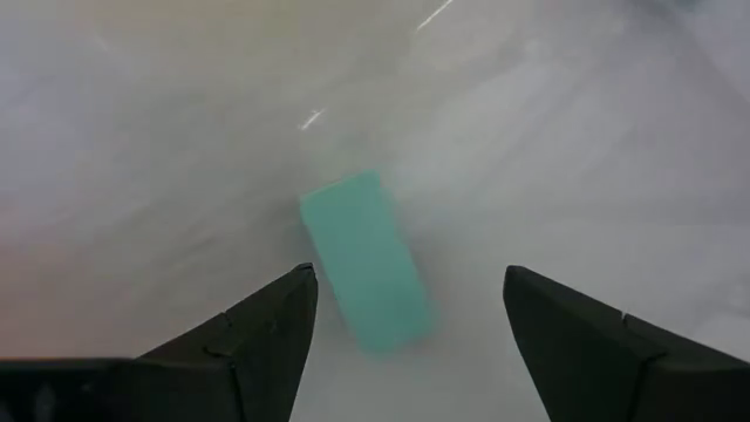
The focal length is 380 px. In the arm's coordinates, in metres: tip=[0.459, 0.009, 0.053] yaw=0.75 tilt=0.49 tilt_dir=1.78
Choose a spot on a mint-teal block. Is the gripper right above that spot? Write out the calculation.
Mint-teal block: pixel (347, 216)
Going straight down, the gripper lands at: (393, 274)
Error right in the picture ≈ -0.016 m
Error up in the picture ≈ 0.020 m
Picture right, in the arm's axes = (cos(yaw), sin(yaw)) = (cos(0.75), sin(0.75)) = (0.732, 0.682)
Picture up, in the arm's axes = (-sin(yaw), cos(yaw)) = (-0.682, 0.732)
Move = error right * picture right + error up * picture up = -0.016 * (0.732, 0.682) + 0.020 * (-0.682, 0.732) = (-0.025, 0.004) m
Target = tip + move = (0.459, 0.009) + (-0.025, 0.004) = (0.434, 0.013) m
Length of the move = sqrt((-0.025)^2 + 0.004^2) = 0.025 m
Lined up (within 0.02 m)? 0.025 >= 0.02, so no
